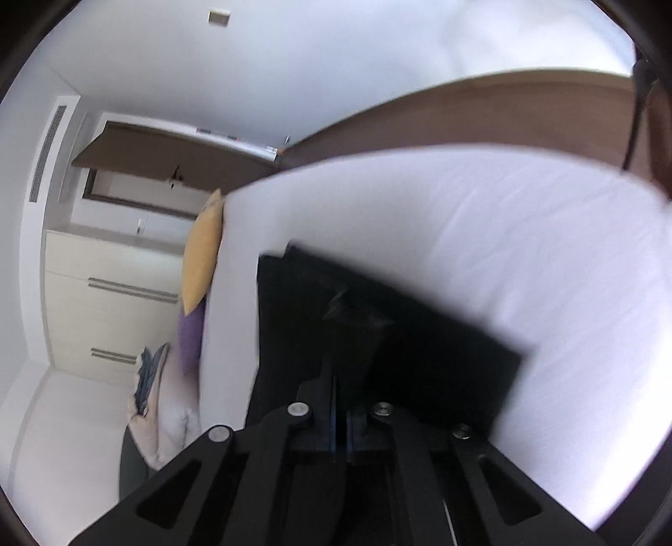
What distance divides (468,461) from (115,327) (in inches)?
123.98

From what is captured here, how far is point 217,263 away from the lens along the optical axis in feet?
2.777

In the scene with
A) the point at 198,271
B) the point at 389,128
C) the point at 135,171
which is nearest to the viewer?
the point at 198,271

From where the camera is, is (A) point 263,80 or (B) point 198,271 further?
(A) point 263,80

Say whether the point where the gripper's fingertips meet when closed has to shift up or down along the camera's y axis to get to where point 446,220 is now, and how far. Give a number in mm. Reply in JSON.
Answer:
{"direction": "up", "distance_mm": 72}

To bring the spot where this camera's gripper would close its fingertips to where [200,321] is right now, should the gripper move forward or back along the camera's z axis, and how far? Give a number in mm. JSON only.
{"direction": "forward", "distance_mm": 921}

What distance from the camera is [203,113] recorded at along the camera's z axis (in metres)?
1.844

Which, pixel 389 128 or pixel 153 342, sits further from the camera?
pixel 153 342

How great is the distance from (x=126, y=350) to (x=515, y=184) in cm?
321.9

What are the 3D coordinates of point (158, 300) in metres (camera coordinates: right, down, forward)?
(-1.847, 0.074, 2.236)

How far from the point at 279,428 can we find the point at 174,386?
131.7 cm

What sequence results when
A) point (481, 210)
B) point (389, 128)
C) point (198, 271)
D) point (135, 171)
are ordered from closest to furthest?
point (481, 210)
point (198, 271)
point (389, 128)
point (135, 171)

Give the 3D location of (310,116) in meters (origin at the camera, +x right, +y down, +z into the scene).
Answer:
(-0.210, -1.390, 1.699)

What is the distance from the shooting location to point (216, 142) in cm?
251.8

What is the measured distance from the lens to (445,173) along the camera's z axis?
120 mm

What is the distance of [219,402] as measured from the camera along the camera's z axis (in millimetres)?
561

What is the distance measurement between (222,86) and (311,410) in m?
2.152

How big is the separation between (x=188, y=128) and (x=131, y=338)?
2504 millimetres

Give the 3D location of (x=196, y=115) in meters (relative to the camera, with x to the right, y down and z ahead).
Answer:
(-1.421, -1.808, 1.886)

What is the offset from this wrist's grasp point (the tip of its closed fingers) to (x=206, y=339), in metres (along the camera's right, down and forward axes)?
(-0.480, 0.131, 0.731)

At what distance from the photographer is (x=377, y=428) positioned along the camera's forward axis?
7.2 cm

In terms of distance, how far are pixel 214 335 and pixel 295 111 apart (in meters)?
1.821

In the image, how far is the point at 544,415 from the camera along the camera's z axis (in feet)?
0.207

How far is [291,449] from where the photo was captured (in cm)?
6.3

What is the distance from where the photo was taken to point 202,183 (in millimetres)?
2156

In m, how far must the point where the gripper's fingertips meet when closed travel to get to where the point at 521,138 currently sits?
0.928

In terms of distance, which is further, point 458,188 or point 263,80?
point 263,80
